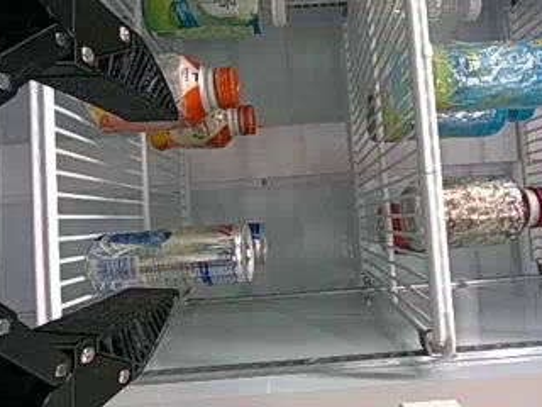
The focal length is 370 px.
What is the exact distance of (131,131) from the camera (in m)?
0.348

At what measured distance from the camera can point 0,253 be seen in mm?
656

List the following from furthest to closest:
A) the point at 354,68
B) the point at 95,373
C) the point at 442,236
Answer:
the point at 354,68 > the point at 442,236 > the point at 95,373

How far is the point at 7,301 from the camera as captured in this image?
0.649m

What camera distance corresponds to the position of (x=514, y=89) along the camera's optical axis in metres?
0.304

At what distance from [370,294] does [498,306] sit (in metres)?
0.177

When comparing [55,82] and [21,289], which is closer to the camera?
[55,82]

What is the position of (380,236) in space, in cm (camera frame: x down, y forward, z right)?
(4.3, 46.4, 14.1)

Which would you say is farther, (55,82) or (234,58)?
(234,58)

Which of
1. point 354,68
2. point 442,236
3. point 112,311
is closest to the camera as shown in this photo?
point 112,311

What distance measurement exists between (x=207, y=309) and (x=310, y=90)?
378mm

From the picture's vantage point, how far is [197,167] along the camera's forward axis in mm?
611

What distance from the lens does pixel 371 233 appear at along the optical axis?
1.903 ft

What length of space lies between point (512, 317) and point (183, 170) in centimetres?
49.2

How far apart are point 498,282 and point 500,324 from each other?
0.241 meters

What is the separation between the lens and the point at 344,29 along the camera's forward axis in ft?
1.935

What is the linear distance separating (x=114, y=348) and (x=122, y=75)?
0.316 feet

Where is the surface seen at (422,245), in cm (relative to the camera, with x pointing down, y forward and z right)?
(3.7, 31.4, 13.4)

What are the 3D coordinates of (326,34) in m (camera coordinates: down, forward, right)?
(-0.282, 0.606, 0.093)

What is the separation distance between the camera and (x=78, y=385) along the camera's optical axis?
11.2 cm

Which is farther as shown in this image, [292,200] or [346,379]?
[292,200]

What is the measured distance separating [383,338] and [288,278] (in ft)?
0.868

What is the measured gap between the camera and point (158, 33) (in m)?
0.487
